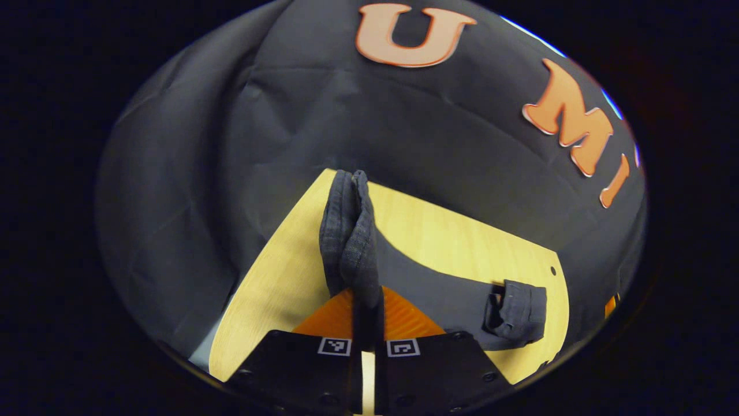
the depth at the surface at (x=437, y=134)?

approx. 37.7 cm

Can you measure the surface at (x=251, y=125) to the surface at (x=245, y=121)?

approx. 2.9 cm

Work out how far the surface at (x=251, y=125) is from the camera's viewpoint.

approx. 41.4 cm

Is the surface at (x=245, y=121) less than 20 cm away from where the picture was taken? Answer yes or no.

no

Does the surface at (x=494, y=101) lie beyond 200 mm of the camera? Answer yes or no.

yes

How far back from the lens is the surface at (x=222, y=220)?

approx. 51.9 cm

